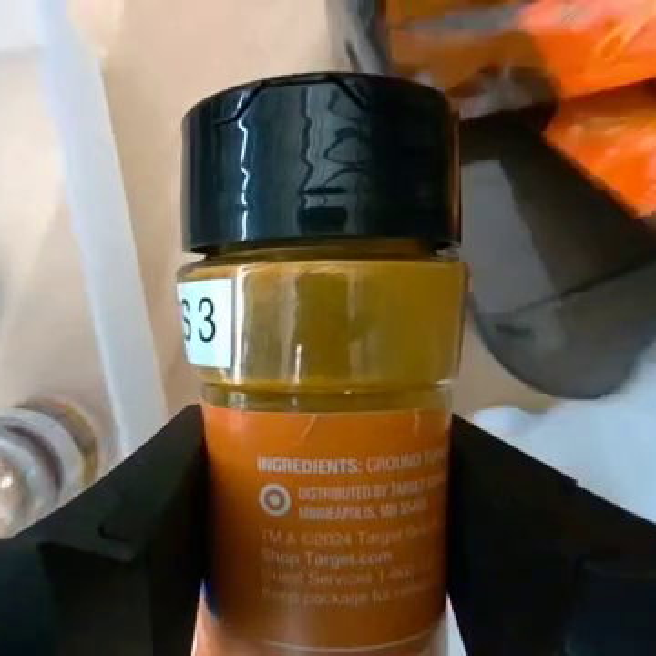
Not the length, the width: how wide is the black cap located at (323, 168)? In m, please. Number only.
0.021
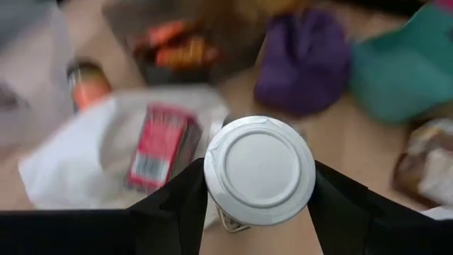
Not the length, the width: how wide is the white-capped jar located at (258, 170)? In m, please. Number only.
0.043
